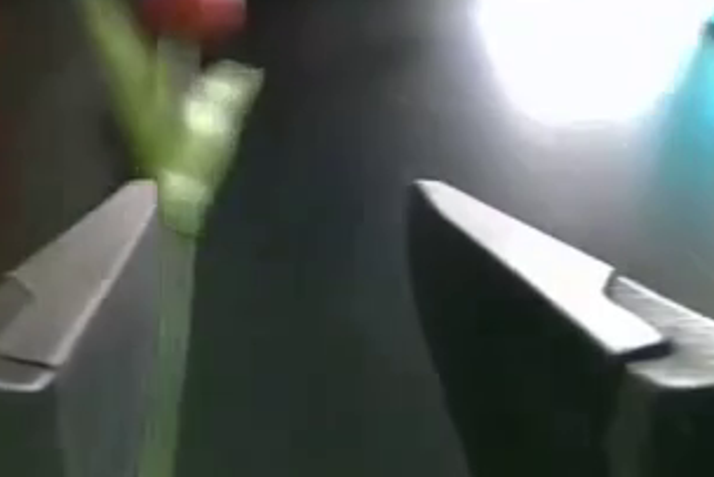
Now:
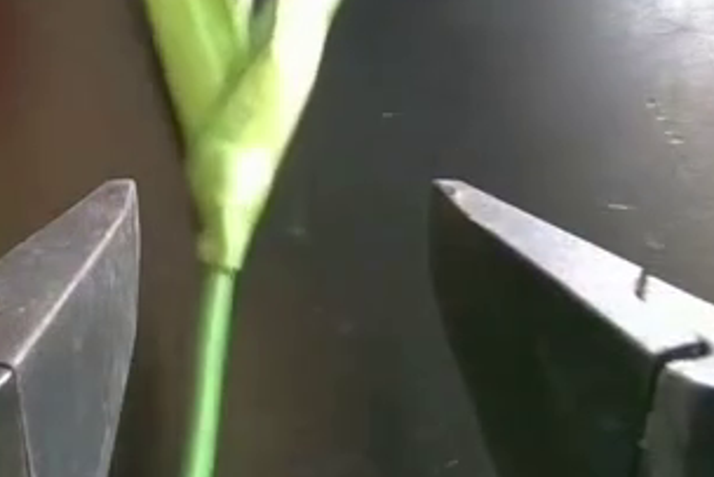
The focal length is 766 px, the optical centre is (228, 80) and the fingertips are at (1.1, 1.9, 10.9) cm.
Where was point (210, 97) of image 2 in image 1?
[168, 150]
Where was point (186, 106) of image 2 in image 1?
[146, 156]
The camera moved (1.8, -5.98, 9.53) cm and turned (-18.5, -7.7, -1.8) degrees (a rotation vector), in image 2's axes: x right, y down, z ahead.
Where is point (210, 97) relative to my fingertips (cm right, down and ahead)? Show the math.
Same point in image 1: (168, 150)
Lens distortion: small
Without the rotation = (168, 150) rotated by (18.5, 7.7, 1.8) degrees = (274, -101)
Disparity in y = -101 - 97 = -198 px
Pixels from centre = -101 - 80 = -181 px
Depth = (focal length * move down - pixels from centre * move ahead) / disparity = (766 * (-5.98) - (-181) * 9.53) / (-198) = (-4580.68 - (-1724.93)) / (-198) = -2855.75 / (-198) = 14.4 cm
Right of the camera = (x - centre x) * depth / focal length = (210 - 228) * 14.4 / 766 = -0.3 cm
Down from the camera = (y - centre y) * depth / focal length = (97 - 80) * 14.4 / 766 = 0.3 cm
From the fingertips = (right, down, depth) - fingertips = (-0.3, 0.3, 14.4) - (1.1, 1.9, 10.9) = (-1.4, -1.6, 3.5) cm
Between the fingers? no
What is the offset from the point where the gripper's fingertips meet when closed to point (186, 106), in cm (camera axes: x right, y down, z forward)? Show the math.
Same point in image 1: (146, 156)
Lens distortion: small
Without the rotation = (146, 156) rotated by (18.5, 7.7, 1.8) degrees = (251, -96)
Disparity in y = -96 - 106 = -202 px
Pixels from centre = -96 - 80 = -176 px
Depth = (focal length * move down - pixels from centre * move ahead) / disparity = (766 * (-5.98) - (-176) * 9.53) / (-202) = (-4580.68 - (-1677.28)) / (-202) = -2903.4 / (-202) = 14.4 cm
Right of the camera = (x - centre x) * depth / focal length = (186 - 228) * 14.4 / 766 = -0.8 cm
Down from the camera = (y - centre y) * depth / focal length = (106 - 80) * 14.4 / 766 = 0.5 cm
From the fingertips = (right, down, depth) - fingertips = (-0.8, 0.5, 14.4) - (1.1, 1.9, 10.9) = (-1.9, -1.4, 3.5) cm
Between the fingers? no
